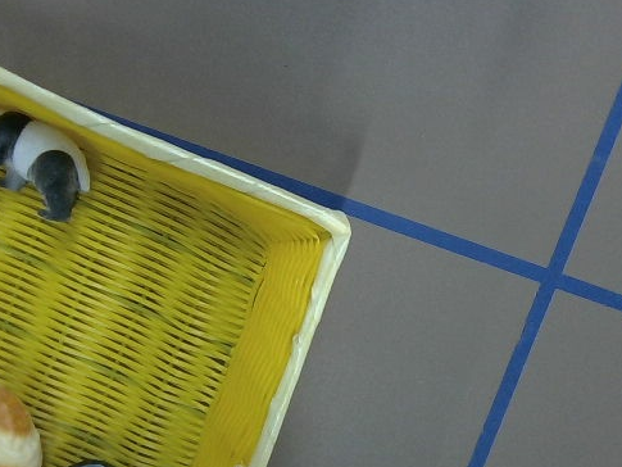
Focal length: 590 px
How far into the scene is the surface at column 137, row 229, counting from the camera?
36.5 cm

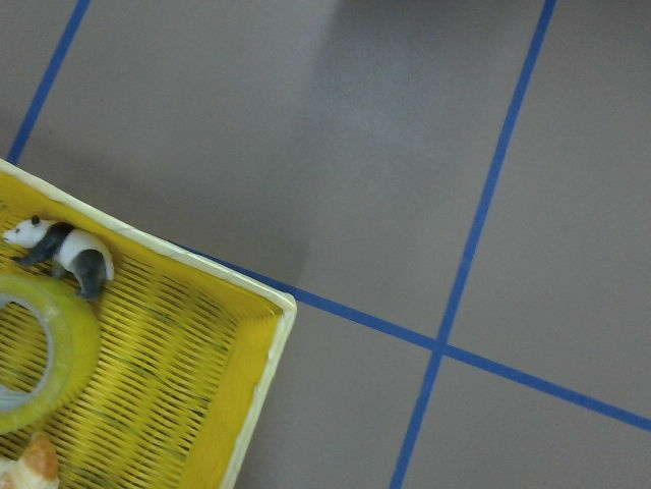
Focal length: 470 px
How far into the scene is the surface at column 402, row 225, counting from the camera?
38.9 cm

